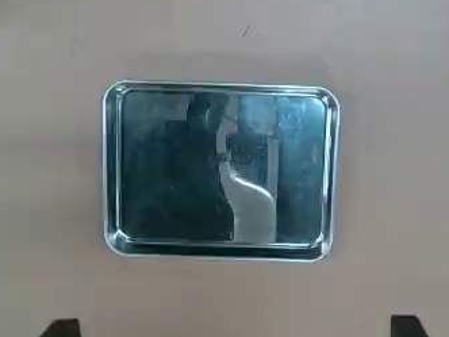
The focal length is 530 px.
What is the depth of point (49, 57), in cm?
59.5
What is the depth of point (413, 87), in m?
0.60
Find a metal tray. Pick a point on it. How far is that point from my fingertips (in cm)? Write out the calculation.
Where the fingertips would meet: at (240, 319), depth ≈ 15.6 cm
Metal tray: at (221, 171), depth ≈ 60.9 cm
Forward = object depth - fingertip depth = 60.9 - 15.6 = 45.3 cm
Right of the fingertips ≈ -4.8 cm
Down from the fingertips ≈ -1.4 cm
Distance = sqrt(forward^2 + right^2 + down^2) = sqrt(45.3^2 + (-4.8)^2 + (-1.4)^2) = 45.6 cm
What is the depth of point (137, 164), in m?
0.61
